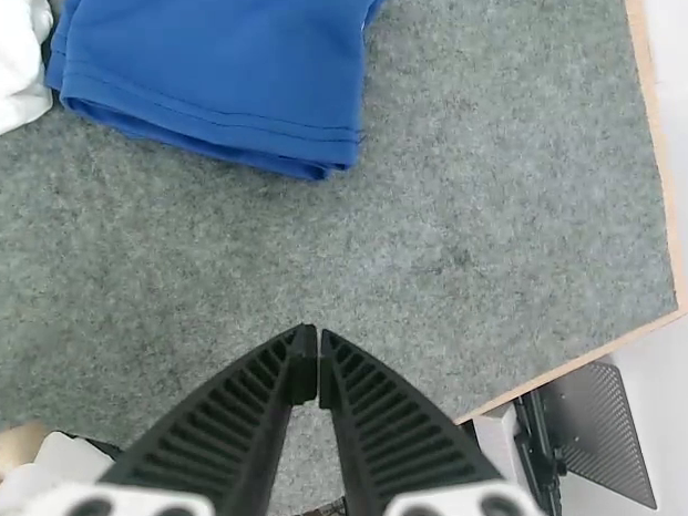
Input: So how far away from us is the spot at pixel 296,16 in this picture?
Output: 25.0cm
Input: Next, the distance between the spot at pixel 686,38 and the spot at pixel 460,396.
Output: 35.6cm
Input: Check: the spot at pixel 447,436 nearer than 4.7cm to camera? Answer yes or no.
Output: no
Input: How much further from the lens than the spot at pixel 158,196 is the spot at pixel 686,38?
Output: 16.4cm
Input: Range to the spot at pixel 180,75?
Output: 23.4cm
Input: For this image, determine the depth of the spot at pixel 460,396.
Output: 33.2cm
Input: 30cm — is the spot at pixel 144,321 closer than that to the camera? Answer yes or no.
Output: yes
